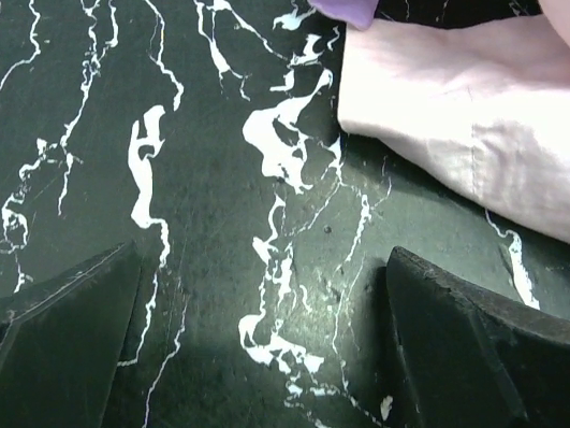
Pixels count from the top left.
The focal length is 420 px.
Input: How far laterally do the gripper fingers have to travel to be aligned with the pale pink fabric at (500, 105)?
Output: Estimate: 8 centimetres right.
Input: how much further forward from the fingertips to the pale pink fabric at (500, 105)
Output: Close to 4 centimetres.
